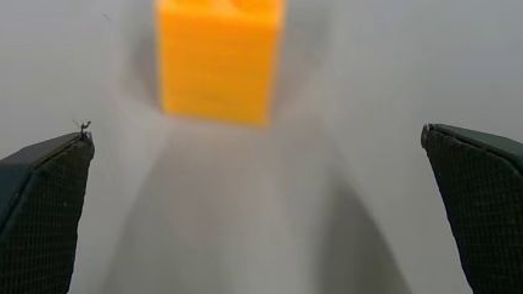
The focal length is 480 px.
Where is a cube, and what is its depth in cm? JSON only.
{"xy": [223, 30], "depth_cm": 12.3}
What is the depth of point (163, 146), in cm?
14.0
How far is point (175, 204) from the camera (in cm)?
12.5
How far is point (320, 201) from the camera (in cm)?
12.7
